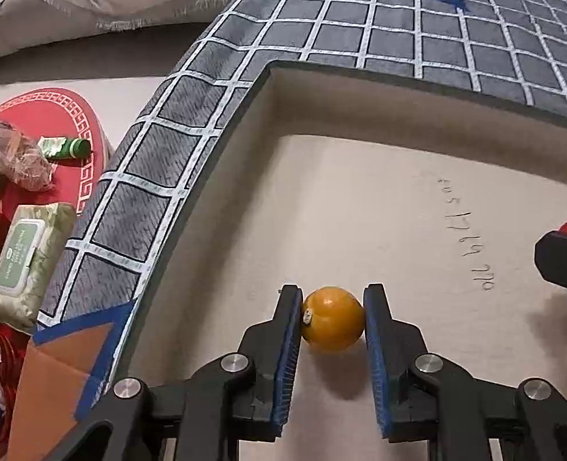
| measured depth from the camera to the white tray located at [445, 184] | 16 centimetres. |
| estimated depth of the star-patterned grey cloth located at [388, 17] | 24 centimetres. |
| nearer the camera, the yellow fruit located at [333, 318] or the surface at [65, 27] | The yellow fruit located at [333, 318]. |
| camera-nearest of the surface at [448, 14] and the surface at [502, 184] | The surface at [502, 184]. |
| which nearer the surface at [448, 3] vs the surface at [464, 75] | The surface at [464, 75]. |
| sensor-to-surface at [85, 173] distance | 47 centimetres. |
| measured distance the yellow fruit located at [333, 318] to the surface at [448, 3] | 30 centimetres. |
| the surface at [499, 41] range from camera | 22 centimetres. |
